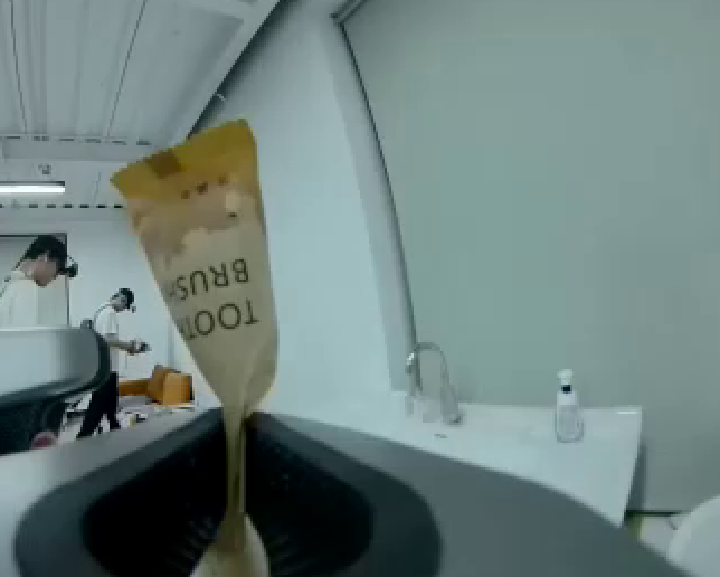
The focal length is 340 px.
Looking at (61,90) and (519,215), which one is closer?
(519,215)

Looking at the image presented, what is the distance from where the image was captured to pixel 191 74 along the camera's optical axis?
69.04 inches

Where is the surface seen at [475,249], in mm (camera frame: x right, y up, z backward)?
(378, 121, -1128)

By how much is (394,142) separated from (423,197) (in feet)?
0.860

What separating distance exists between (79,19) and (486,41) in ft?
6.243

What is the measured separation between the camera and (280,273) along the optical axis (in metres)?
1.622

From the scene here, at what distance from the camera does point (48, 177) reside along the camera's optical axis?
2.250 m

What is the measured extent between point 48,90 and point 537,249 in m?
2.710

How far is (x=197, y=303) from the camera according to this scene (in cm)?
9.5

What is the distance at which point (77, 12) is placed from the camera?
0.949 m

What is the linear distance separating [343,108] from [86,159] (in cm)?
224.2

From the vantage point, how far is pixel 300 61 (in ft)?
4.443

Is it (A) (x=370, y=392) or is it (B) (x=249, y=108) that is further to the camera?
(B) (x=249, y=108)

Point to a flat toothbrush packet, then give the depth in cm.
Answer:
(211, 269), 9.5 cm

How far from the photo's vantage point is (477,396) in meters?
1.150

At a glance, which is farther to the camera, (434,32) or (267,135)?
(267,135)

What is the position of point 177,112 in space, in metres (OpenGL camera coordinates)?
(-1.318, 1.333, -2.068)

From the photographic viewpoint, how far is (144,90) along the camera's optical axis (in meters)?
1.714
